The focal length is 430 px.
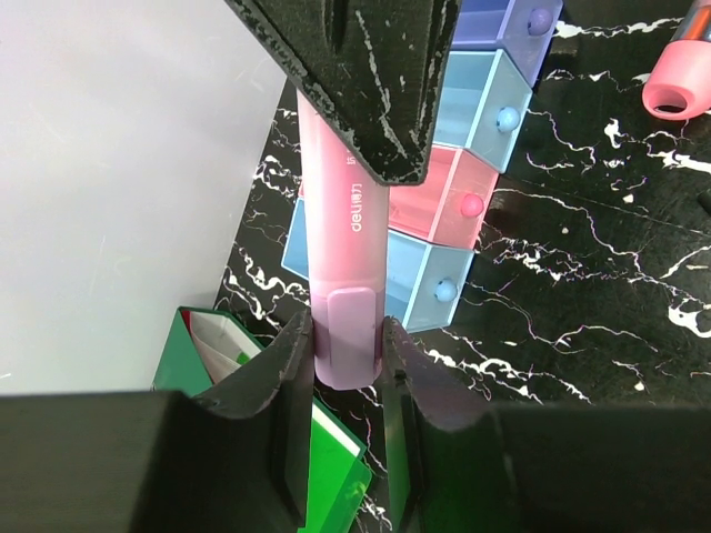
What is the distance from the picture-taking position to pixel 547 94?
1.191ft

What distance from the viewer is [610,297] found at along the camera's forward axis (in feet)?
1.05

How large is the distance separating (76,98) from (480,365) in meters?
0.47

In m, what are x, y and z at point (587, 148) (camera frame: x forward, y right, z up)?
(0.340, 0.182, 0.097)

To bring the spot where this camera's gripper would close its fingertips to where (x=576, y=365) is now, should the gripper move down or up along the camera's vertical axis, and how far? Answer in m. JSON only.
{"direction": "down", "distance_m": 0.054}

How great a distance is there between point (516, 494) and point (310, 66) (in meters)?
0.08

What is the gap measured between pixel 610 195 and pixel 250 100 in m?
0.43

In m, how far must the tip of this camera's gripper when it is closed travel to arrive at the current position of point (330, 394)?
0.36

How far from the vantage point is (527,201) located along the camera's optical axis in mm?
367

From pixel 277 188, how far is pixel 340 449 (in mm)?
332

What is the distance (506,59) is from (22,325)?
1.778 feet

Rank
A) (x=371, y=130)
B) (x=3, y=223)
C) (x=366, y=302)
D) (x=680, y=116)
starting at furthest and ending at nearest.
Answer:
(x=3, y=223), (x=680, y=116), (x=366, y=302), (x=371, y=130)

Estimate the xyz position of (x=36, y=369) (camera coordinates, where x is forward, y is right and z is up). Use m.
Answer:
(0.494, -0.370, -0.114)

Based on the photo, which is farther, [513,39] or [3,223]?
[3,223]

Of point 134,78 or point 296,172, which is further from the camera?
point 296,172

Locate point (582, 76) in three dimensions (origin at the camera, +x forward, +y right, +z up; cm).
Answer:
(34.6, 18.2, 15.7)

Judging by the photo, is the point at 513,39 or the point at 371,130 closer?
the point at 371,130

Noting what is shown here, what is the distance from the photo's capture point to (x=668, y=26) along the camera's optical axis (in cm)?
31.2

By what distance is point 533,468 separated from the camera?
0.03 meters

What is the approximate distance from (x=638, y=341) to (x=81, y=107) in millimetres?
538

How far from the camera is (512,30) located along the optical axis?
1.038ft

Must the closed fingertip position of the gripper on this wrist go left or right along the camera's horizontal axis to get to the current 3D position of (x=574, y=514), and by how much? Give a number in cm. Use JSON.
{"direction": "right", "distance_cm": 1.7}

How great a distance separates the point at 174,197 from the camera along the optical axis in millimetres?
536

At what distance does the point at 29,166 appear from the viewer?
41.7cm

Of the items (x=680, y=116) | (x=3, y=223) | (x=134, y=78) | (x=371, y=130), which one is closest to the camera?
(x=371, y=130)

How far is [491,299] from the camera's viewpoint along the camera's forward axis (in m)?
0.38

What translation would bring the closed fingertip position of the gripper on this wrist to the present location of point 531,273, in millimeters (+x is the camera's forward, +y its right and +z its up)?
(211, 147, 17)
